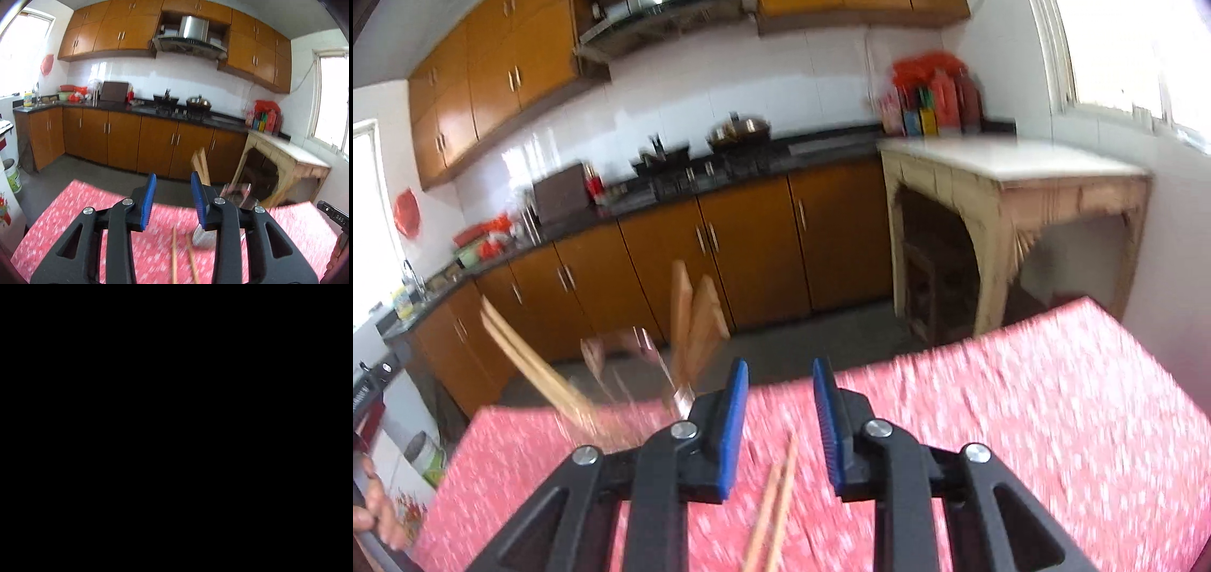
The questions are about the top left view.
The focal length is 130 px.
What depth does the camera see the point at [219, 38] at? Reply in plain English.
Estimated at 1.43 m.
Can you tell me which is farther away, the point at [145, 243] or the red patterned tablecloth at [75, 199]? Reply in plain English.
The red patterned tablecloth at [75, 199], by depth.
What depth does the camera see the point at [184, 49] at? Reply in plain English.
Approximately 1.33 m.
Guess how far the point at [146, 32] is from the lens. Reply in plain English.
Around 1.14 m.
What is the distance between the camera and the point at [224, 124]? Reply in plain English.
Maybe 1.46 m.
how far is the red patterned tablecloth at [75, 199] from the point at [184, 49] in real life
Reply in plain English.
My estimate is 1.69 m.
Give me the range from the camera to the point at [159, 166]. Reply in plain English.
1.45 m or so.
